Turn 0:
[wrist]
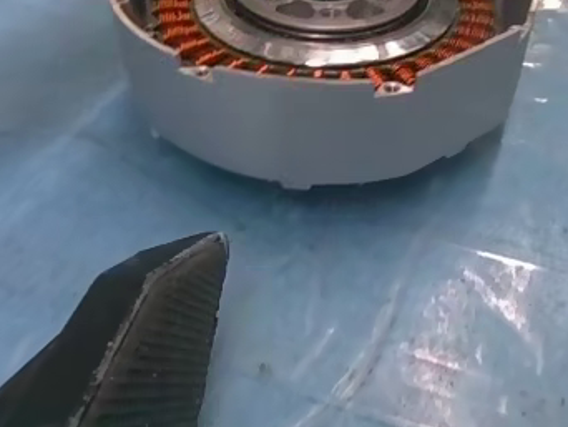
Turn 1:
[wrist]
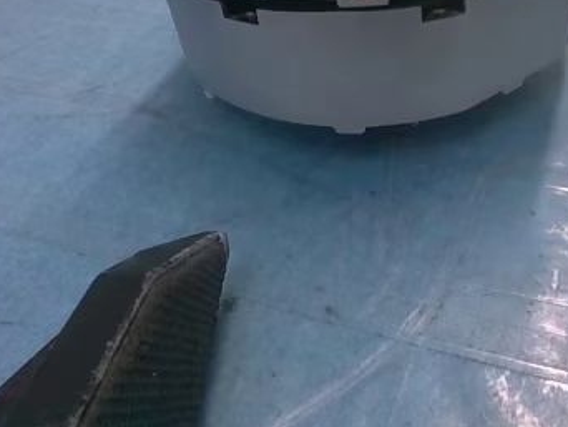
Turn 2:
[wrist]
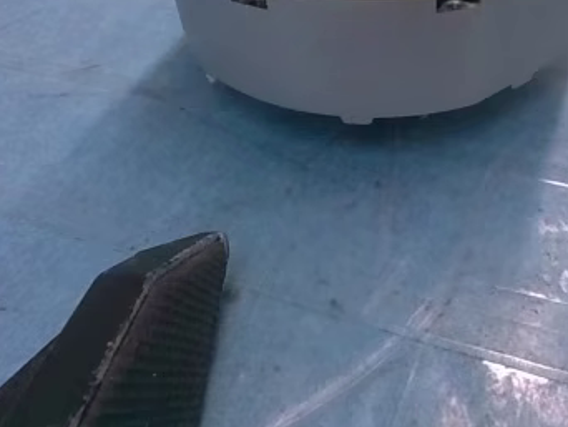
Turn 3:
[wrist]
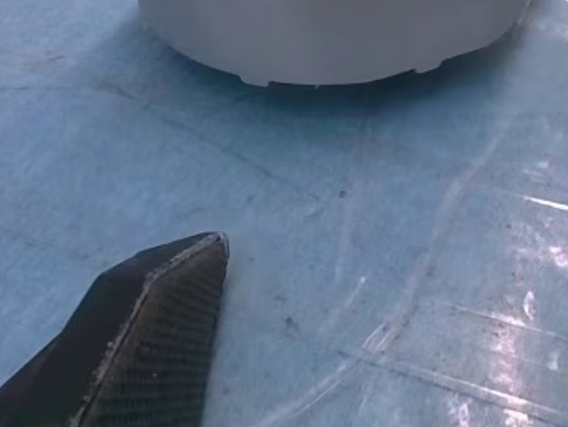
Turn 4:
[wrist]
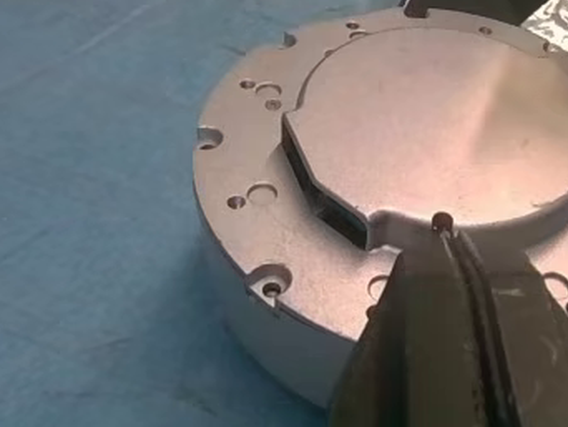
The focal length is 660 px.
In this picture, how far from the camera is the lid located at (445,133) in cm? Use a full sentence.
The z-distance from the camera to the lid located at (445,133) is 11.7 cm.
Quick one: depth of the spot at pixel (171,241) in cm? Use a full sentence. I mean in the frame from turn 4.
By my estimate, the spot at pixel (171,241) is 15.9 cm from the camera.
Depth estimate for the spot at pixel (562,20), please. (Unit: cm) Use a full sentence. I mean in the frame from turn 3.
Seen from the camera, the spot at pixel (562,20) lies at a depth of 15.6 cm.
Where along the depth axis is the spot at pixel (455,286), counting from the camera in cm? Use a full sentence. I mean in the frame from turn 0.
From the lens, the spot at pixel (455,286) is about 12.5 cm away.
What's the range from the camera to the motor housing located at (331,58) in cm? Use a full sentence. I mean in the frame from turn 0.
By my estimate, the motor housing located at (331,58) is 12.8 cm from the camera.
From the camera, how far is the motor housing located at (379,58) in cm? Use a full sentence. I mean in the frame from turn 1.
The distance from the camera to the motor housing located at (379,58) comes out to 11.4 cm.
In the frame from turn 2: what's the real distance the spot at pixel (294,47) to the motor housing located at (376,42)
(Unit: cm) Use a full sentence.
The motor housing located at (376,42) lies at a distance from the spot at pixel (294,47) of about 1.4 cm.
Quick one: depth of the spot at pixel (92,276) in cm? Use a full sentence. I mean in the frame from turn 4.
Measured from the camera, the spot at pixel (92,276) is 15.2 cm away.
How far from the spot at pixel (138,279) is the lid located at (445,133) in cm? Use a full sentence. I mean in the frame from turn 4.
The straight-line distance between the lid located at (445,133) and the spot at pixel (138,279) is 7.6 cm.
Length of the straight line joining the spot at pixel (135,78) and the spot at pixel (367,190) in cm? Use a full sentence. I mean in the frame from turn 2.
The vector from the spot at pixel (135,78) to the spot at pixel (367,190) has a length of 6.8 cm.
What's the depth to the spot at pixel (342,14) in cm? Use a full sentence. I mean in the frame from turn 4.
The spot at pixel (342,14) appears at a camera distance of 23.9 cm.
